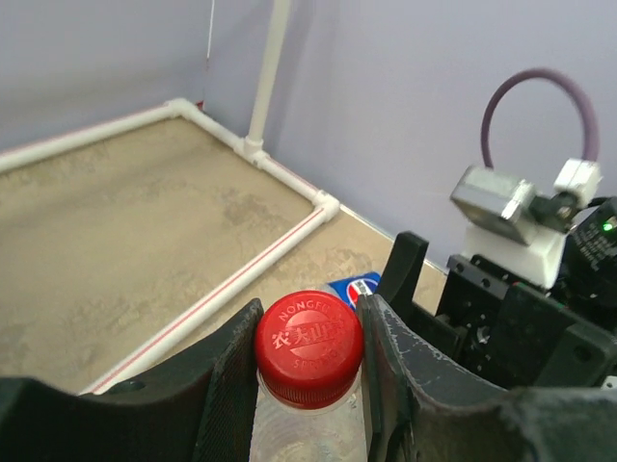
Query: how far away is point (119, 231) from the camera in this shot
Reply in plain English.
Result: Depth: 615 mm.
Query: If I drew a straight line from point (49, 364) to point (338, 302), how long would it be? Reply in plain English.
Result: I'd say 461 mm.
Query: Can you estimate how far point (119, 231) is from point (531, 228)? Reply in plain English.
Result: 560 mm
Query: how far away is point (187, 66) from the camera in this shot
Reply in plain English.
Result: Somewhere near 849 mm.
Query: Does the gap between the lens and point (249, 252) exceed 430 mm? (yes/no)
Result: yes
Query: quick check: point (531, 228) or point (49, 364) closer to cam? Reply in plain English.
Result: That's point (531, 228).
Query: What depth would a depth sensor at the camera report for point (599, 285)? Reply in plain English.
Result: Point (599, 285) sits about 256 mm away.
